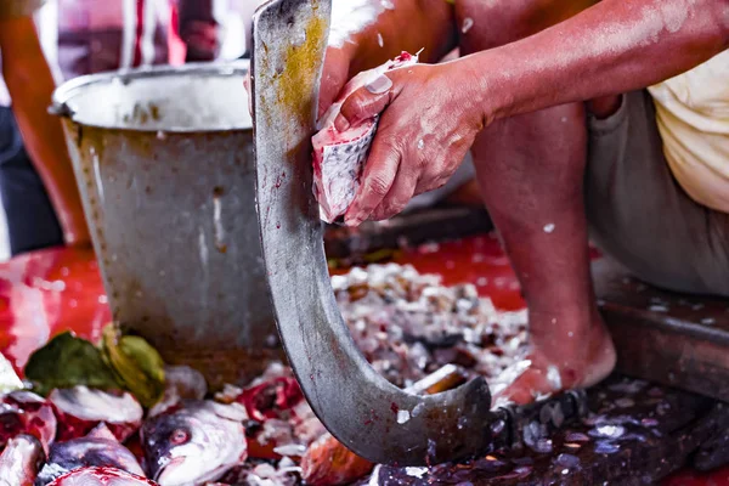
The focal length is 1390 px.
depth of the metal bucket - 122cm.
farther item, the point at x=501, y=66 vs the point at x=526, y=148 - The point at x=526, y=148.
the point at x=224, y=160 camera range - 121cm.
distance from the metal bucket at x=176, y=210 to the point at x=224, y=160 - 6cm.
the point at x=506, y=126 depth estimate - 110cm.
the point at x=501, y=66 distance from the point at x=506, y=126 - 16cm.
